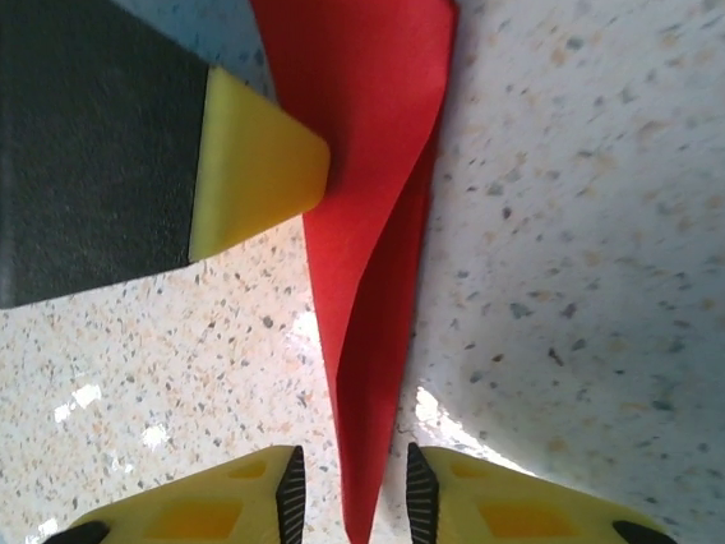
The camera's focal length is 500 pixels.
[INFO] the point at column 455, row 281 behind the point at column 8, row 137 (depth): 4 centimetres
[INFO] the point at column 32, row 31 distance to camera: 7 centimetres
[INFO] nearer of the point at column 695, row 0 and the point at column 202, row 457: the point at column 695, row 0
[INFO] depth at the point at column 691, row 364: 9 centimetres
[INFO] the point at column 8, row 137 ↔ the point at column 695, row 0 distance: 12 centimetres
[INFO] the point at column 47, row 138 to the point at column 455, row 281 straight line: 8 centimetres
